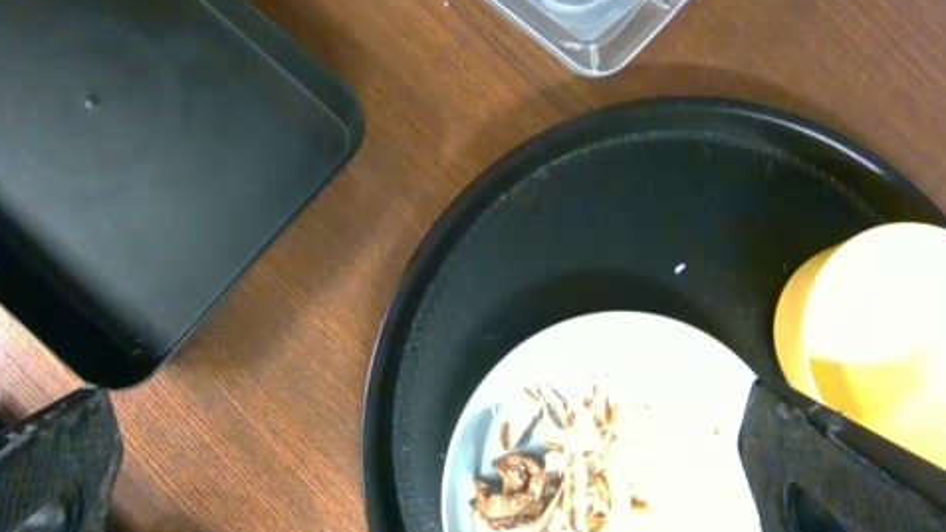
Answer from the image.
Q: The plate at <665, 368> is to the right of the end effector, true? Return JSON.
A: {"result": true}
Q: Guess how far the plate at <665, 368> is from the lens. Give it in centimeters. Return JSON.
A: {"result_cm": 34.6}
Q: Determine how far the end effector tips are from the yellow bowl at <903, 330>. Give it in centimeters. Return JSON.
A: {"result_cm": 36.8}
